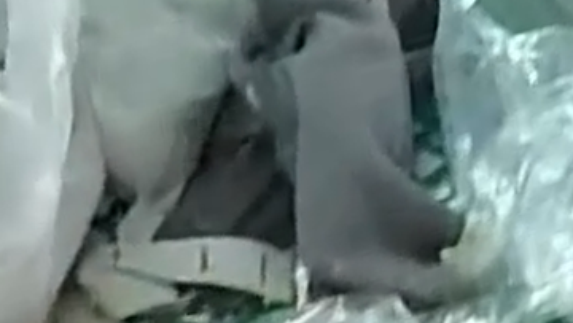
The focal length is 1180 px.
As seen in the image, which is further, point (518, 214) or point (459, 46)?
point (459, 46)

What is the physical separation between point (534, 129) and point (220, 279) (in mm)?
184

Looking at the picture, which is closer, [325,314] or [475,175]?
[325,314]

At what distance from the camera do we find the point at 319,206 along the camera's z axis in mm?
559

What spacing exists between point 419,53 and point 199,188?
163mm

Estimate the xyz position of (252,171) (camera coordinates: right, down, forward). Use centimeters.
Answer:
(-1.7, 0.5, 58.4)

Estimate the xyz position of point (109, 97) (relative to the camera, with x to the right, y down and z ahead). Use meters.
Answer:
(-0.084, -0.030, 0.558)

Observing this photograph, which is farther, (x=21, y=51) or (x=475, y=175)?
(x=475, y=175)

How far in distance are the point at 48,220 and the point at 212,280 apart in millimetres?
101

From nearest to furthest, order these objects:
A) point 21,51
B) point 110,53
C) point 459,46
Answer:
1. point 21,51
2. point 110,53
3. point 459,46

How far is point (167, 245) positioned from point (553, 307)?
0.176 metres

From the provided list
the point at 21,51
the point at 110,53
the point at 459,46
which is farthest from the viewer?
the point at 459,46

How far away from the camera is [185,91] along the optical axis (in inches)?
22.79

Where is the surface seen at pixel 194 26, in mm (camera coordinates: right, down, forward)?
(-45, -67, 586)

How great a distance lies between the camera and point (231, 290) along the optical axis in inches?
20.93

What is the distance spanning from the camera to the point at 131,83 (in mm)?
563

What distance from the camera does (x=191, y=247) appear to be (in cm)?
53.7

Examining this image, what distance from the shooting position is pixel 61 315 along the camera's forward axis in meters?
0.505

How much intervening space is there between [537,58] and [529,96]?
0.071 feet

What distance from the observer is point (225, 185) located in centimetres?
58.4

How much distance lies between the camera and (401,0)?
0.675 metres

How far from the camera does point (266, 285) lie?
53.7 cm
